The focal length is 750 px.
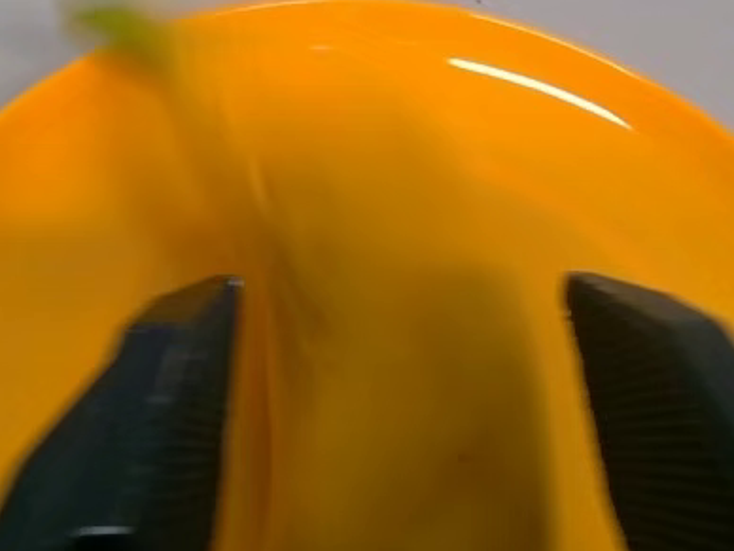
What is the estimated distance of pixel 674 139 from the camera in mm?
178

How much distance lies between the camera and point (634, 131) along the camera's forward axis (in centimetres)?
17.8

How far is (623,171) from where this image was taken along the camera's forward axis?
17.4 cm

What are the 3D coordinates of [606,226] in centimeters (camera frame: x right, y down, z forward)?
(5.3, -1.1, 16.9)

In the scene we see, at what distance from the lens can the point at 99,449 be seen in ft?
0.212

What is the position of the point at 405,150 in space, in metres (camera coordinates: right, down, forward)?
(0.008, -0.026, 0.156)

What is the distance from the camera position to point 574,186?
17.0 cm

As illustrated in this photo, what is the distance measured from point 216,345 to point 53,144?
6.7 centimetres

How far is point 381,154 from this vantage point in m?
0.153

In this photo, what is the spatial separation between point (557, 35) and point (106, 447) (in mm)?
162

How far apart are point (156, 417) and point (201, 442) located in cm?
1.3

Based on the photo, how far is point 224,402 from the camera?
0.089m

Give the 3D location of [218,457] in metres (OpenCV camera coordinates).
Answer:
(-0.017, 0.021, 0.087)

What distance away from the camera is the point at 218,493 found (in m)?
0.087

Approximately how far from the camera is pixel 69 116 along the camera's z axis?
134mm

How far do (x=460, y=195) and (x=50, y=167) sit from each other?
0.264 ft
